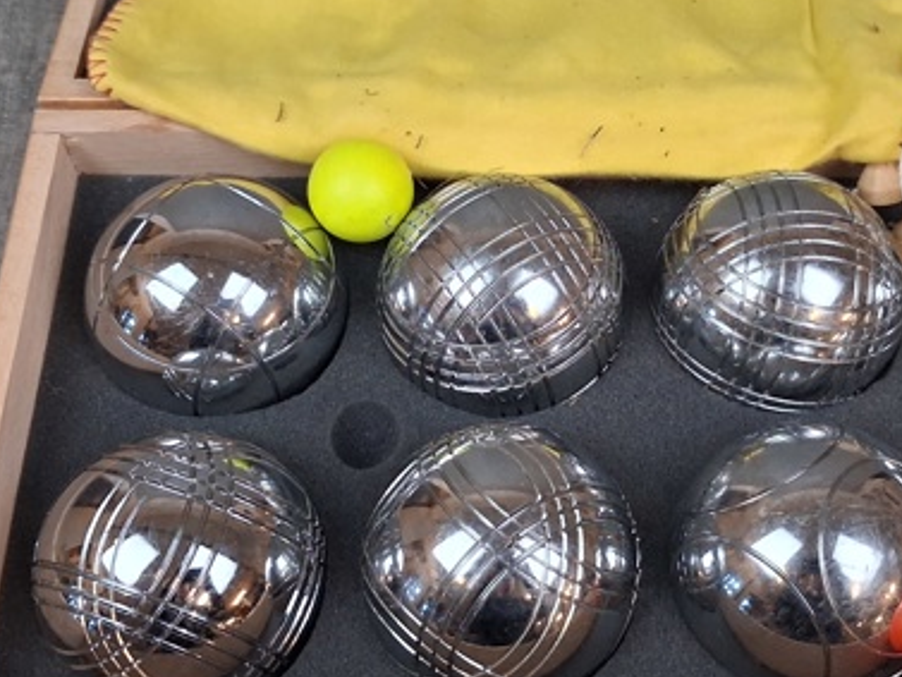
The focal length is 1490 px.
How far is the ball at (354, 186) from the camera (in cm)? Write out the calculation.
Edge pixels: (306, 192), (415, 192)
Physical size ≈ 3.2 cm
Size in pixels = 415 - 306 = 109 px
Depth = focal length · physical size / size in pixels = 1490 · 3.2 / 109 = 43.7 cm
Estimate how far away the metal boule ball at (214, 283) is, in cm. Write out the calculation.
Edge pixels: (82, 293), (345, 293)
Physical size ≈ 7.7 cm
Size in pixels = 345 - 82 = 263 px
Depth = focal length · physical size / size in pixels = 1490 · 7.7 / 263 = 43.6 cm
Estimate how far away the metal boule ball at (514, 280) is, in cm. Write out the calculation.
Edge pixels: (376, 294), (622, 294)
Physical size ≈ 7.2 cm
Size in pixels = 622 - 376 = 246 px
Depth = focal length · physical size / size in pixels = 1490 · 7.2 / 246 = 43.6 cm
